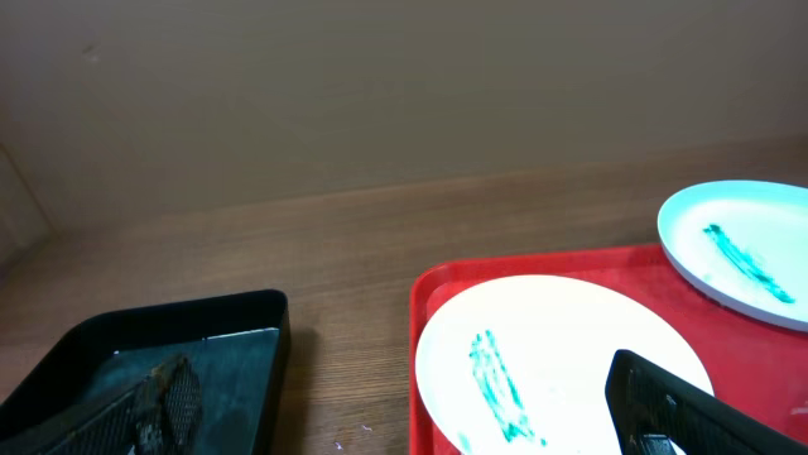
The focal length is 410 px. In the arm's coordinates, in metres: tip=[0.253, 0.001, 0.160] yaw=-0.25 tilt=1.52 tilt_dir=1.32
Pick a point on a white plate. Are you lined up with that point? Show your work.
White plate: at (556, 354)
Where the gripper would land if lowered straight down: below the picture
Offset right in the picture ≈ 0.096 m
Offset up in the picture ≈ 0.154 m
Picture right, in the arm's axes = (cos(yaw), sin(yaw)) = (cos(-0.25), sin(-0.25)) = (0.969, -0.247)
Picture up, in the arm's axes = (-sin(yaw), cos(yaw)) = (0.247, 0.969)
Move = offset right * picture right + offset up * picture up = 0.096 * (0.969, -0.247) + 0.154 * (0.247, 0.969) = (0.131, 0.126) m
Target = tip + move = (0.253, 0.001) + (0.131, 0.126) = (0.384, 0.127) m
Distance to move = sqrt(0.131^2 + 0.126^2) = 0.182 m
Lined up (within 0.02 m)? 0.182 >= 0.02, so no
